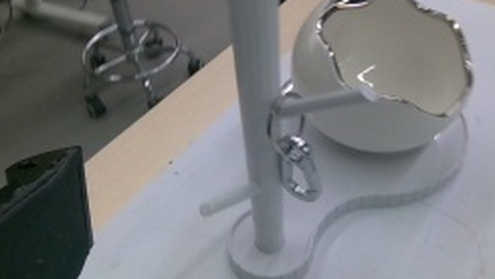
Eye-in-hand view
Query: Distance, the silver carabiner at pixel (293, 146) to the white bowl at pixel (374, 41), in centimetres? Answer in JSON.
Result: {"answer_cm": 19}
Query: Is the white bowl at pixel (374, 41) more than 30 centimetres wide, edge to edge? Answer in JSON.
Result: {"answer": false}
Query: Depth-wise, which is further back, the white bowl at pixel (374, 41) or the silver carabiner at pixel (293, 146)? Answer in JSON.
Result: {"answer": "white bowl"}
